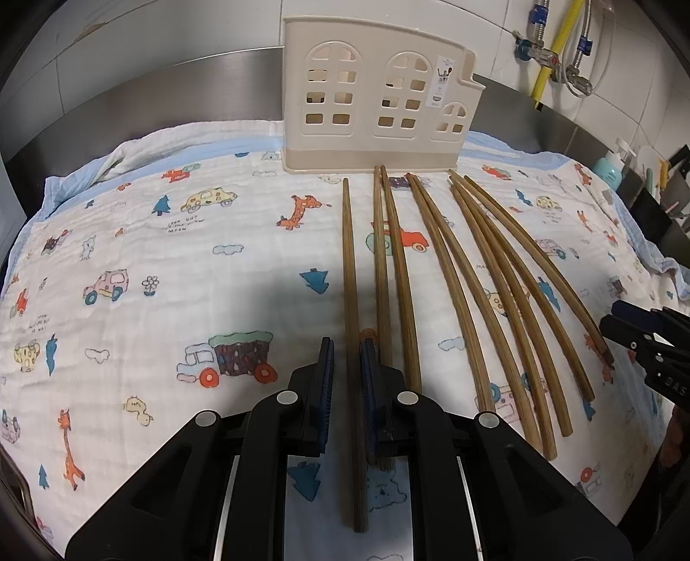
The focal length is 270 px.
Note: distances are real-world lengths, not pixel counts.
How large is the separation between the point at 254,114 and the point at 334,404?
31.5 cm

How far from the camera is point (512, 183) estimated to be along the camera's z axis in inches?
10.96

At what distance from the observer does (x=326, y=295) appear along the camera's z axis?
0.487 ft

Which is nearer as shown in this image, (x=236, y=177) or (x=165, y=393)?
(x=165, y=393)

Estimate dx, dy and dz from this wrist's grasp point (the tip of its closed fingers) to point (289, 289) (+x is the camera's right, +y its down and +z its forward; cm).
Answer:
(-3.3, -2.9, 1.7)

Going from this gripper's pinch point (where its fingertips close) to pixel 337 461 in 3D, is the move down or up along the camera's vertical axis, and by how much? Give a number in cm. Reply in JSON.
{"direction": "down", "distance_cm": 4.4}

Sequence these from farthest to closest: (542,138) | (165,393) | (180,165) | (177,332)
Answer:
(542,138)
(180,165)
(177,332)
(165,393)

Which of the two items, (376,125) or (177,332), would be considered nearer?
(177,332)

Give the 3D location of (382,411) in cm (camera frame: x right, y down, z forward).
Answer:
(1.1, 4.0, 7.3)

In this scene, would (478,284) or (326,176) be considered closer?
(478,284)

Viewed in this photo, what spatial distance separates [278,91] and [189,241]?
0.214m

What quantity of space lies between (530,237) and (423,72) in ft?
0.569

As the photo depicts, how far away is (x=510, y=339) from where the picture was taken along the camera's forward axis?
141 millimetres

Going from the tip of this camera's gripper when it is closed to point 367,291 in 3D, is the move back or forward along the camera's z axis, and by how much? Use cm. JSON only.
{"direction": "forward", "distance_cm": 2.2}

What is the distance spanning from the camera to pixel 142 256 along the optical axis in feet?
0.491

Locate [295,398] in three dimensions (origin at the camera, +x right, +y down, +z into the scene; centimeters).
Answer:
(-1.6, 3.5, 7.2)

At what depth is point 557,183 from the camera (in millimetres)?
327

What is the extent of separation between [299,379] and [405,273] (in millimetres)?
100

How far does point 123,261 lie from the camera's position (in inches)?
5.68

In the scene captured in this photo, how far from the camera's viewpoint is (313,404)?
0.072 m

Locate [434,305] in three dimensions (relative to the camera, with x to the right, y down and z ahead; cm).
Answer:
(5.1, 1.6, 15.2)

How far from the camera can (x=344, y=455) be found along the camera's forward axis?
0.098 meters

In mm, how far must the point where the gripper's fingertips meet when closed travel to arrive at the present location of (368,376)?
40

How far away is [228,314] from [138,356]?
61 mm

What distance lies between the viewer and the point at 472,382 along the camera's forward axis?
12.3 cm

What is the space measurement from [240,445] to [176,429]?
0.207 ft

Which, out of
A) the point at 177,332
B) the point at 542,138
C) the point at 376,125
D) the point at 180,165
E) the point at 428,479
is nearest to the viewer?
the point at 428,479
